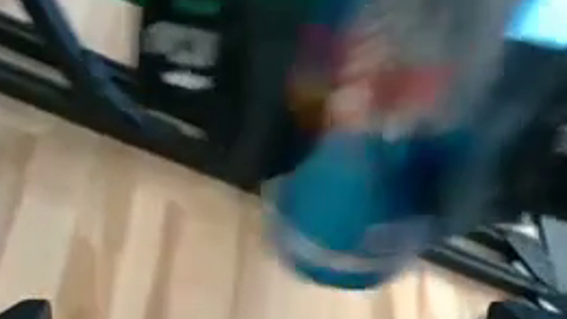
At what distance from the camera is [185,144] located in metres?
0.628

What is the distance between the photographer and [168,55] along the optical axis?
257 millimetres

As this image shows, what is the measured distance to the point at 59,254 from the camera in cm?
51.3

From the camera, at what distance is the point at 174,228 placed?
1.926ft

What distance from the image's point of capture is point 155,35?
0.254 metres

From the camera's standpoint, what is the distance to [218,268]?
23.08 inches

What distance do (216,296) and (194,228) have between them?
65 millimetres

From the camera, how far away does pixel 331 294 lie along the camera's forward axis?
63.8 centimetres

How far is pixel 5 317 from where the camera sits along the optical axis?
9.4cm

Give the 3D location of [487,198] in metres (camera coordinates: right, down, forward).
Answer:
(0.060, 0.012, 0.214)

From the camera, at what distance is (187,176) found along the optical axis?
632 millimetres

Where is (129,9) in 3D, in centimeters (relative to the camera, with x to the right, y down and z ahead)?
(-16.1, -15.4, 73.2)

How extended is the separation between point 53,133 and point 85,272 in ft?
0.439

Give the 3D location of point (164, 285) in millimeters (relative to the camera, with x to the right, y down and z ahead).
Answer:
(-95, 100, 546)
